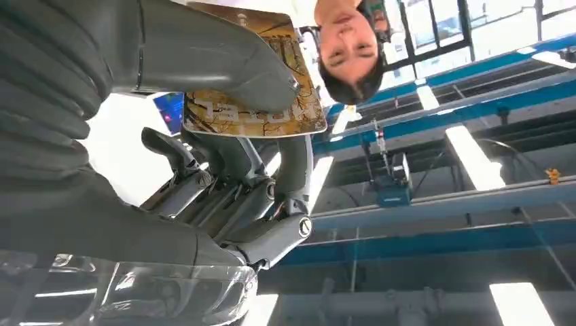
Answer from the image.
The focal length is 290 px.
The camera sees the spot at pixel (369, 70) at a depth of 712 millimetres.
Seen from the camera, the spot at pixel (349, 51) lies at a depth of 703 millimetres.
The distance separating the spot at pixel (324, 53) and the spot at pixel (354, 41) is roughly 81 millimetres.
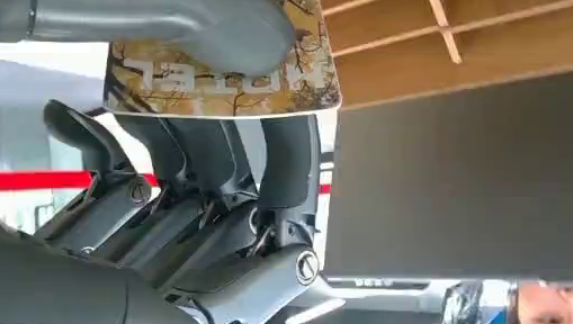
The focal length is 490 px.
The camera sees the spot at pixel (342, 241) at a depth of 317 millimetres.
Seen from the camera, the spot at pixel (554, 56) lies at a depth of 210 millimetres.
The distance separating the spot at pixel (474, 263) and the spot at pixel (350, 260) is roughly 76 millimetres.
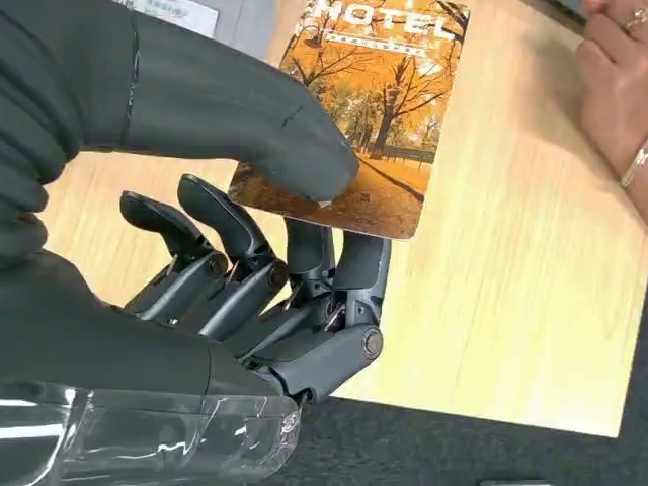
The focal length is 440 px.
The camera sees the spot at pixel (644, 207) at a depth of 367 millimetres.
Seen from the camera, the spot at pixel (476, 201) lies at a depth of 330 millimetres.
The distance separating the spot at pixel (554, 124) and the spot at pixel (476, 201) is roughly 104 millimetres.
